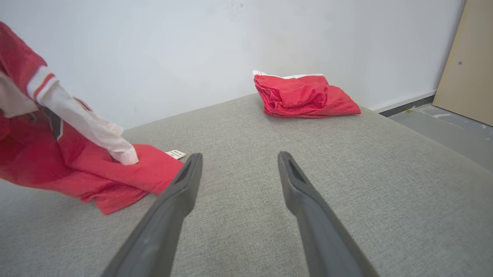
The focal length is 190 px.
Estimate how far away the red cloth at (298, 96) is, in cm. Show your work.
Actual size ≈ 15.5 cm
Opposite edges: (260, 96), (349, 97)
Apparent size = √((349 - 260)² + (97 - 96)²) = 89 px
Depth = focal length · actual size / apparent size = 190 · 15.5 / 89 = 33.1 cm
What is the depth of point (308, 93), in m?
0.31
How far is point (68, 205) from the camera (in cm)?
23.2
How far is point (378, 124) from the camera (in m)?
0.29
